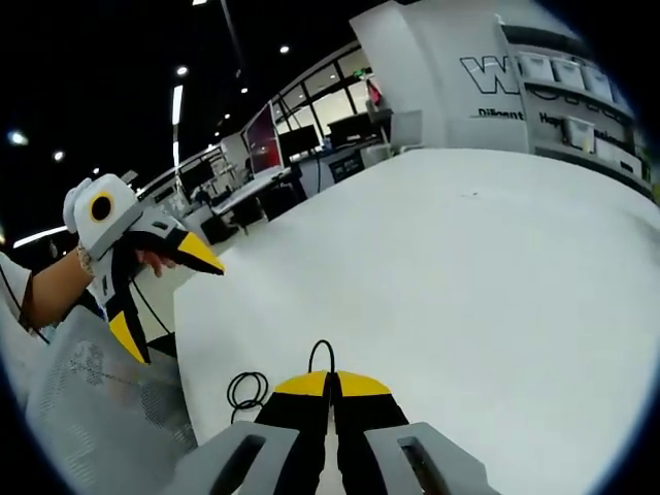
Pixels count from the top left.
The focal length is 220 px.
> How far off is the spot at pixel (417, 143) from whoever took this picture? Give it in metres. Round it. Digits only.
1.63
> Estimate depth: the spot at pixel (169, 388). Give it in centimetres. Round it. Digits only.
19
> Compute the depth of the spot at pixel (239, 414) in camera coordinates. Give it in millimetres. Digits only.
159
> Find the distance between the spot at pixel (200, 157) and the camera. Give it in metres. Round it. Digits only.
3.95
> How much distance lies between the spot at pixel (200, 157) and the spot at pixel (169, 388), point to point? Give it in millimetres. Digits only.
5385
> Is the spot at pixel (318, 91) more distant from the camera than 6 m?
no
